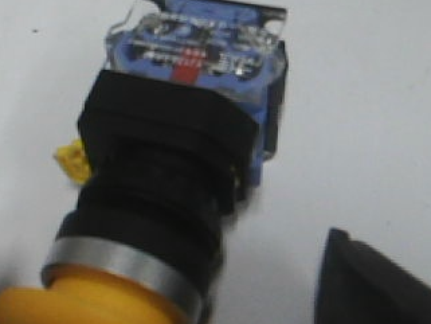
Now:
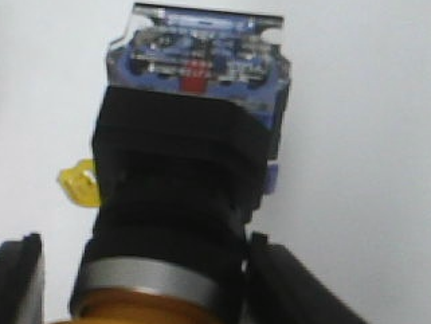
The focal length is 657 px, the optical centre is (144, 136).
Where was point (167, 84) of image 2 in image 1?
moved
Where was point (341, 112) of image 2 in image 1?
[308, 154]
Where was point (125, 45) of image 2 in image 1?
moved
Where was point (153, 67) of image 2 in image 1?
moved
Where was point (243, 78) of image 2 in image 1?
moved
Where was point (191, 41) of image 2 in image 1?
moved
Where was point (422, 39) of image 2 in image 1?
[422, 49]
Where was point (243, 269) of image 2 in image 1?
on the gripper
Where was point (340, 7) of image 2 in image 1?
[290, 14]
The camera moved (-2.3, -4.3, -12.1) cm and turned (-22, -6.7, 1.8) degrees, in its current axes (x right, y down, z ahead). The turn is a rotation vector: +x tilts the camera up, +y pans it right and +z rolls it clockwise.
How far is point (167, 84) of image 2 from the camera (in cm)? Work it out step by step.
Same point in image 1: it moved, so can't triangulate
Depth ≈ 13.1 cm
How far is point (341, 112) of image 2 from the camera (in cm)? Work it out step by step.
Same point in image 1: (308, 154)
Lens distortion: small
With the camera's turn undone = (308, 154) rotated by (22, 6.7, -1.8) degrees = (404, -121)
Parallax in y = -121 - 112 = -233 px
Pixels from centre = -121 - 136 = -257 px
Depth = (focal length * move down - pixels from centre * move ahead) / parallax = (657 * (-4.3) - (-257) * (-12.1)) / (-233) = (-2825.1 - 3109.7) / (-233) = -5934.8 / (-233) = 25.5 cm
